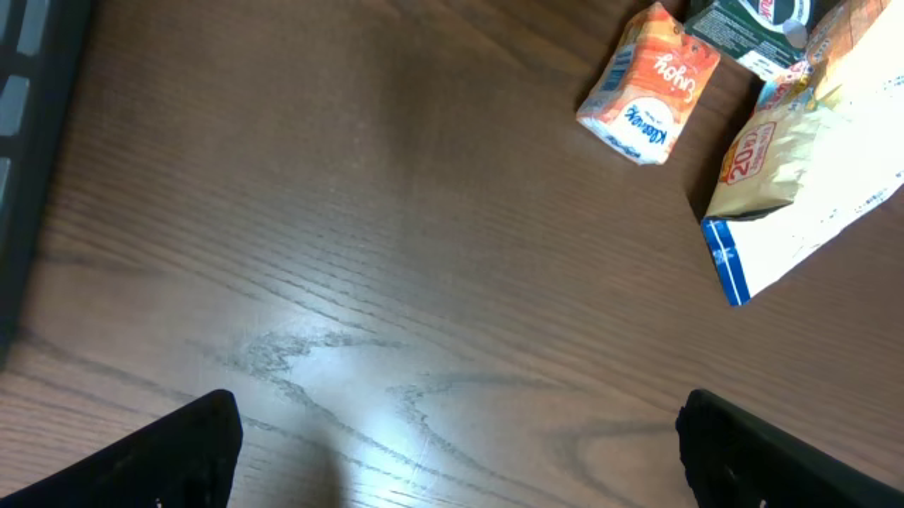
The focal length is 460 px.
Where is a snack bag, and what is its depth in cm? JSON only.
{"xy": [636, 110], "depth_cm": 24.7}
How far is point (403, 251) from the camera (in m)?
0.28
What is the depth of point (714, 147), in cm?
29.4
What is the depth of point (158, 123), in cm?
24.5
